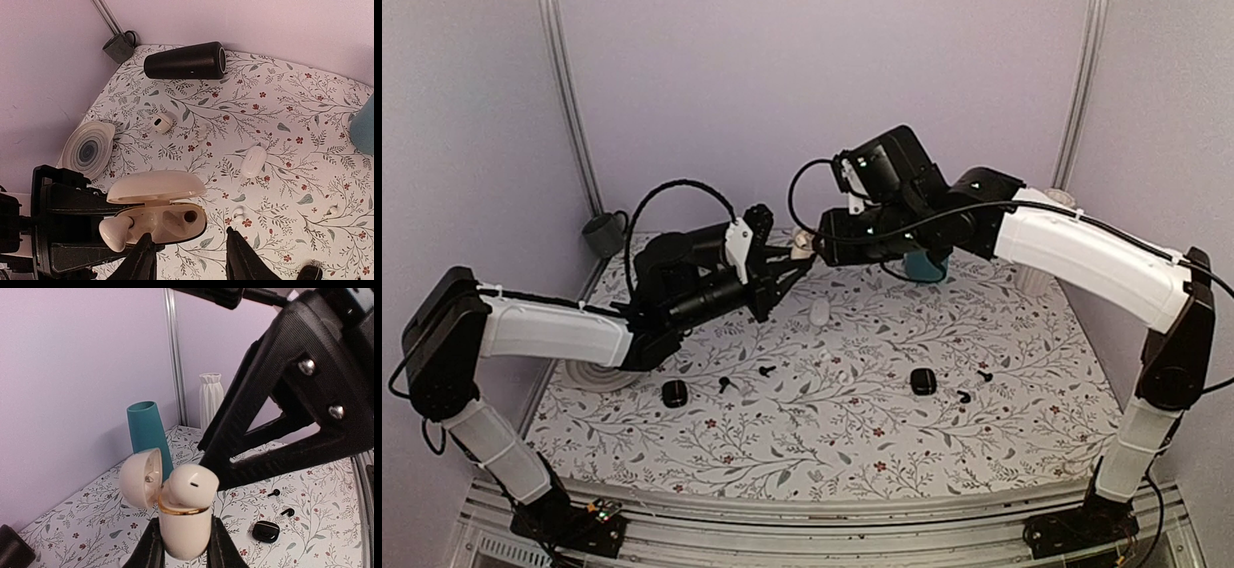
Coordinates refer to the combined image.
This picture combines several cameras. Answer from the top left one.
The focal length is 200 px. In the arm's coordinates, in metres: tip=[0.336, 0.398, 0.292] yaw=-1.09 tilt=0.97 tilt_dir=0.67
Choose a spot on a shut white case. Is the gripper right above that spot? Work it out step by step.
Shut white case: at (253, 160)
Going straight down, the gripper lands at: (193, 240)
Offset right in the image ≈ 0.056 m
Offset up in the image ≈ 0.138 m
Image right, in the arm's axes = (cos(yaw), sin(yaw)) = (cos(-1.09), sin(-1.09)) = (0.462, -0.887)
Image up, in the arm's axes = (-sin(yaw), cos(yaw)) = (0.887, 0.462)
Move = offset right × image right + offset up × image up = 0.056 × (0.462, -0.887) + 0.138 × (0.887, 0.462) = (0.148, 0.014) m
New position = tip + move = (0.336, 0.398) + (0.148, 0.014) = (0.484, 0.412) m
Distance to move = √(0.148² + 0.014²) = 0.149 m
Lined up (within 0.02 m)? 0.149 ≥ 0.02, so no
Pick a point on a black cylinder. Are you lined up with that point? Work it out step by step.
Black cylinder: at (185, 60)
Going straight down, the gripper lands at: (193, 240)
Offset right in the image ≈ -0.056 m
Offset up in the image ≈ 0.392 m
Image right, in the arm's axes = (cos(yaw), sin(yaw)) = (cos(-1.09), sin(-1.09)) = (0.462, -0.887)
Image up, in the arm's axes = (-sin(yaw), cos(yaw)) = (0.887, 0.462)
Move = offset right × image right + offset up × image up = -0.056 × (0.462, -0.887) + 0.392 × (0.887, 0.462) = (0.322, 0.231) m
New position = tip + move = (0.336, 0.398) + (0.322, 0.231) = (0.658, 0.629) m
Distance to move = √(0.322² + 0.231²) = 0.396 m
Lined up (within 0.02 m)? 0.396 ≥ 0.02, so no
